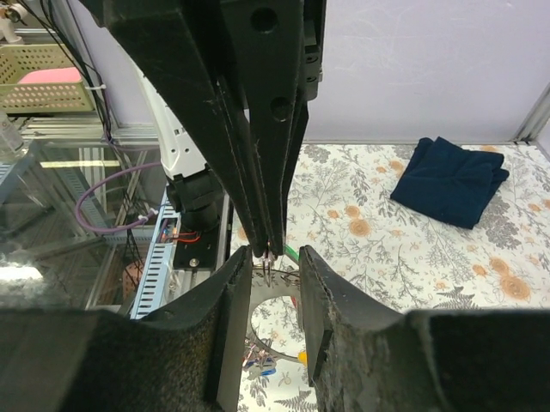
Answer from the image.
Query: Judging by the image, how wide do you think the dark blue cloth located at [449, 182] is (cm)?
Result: 17.0
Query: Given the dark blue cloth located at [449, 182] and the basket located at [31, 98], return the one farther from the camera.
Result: basket
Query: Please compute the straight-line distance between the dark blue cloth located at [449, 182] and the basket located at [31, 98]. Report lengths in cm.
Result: 98.0
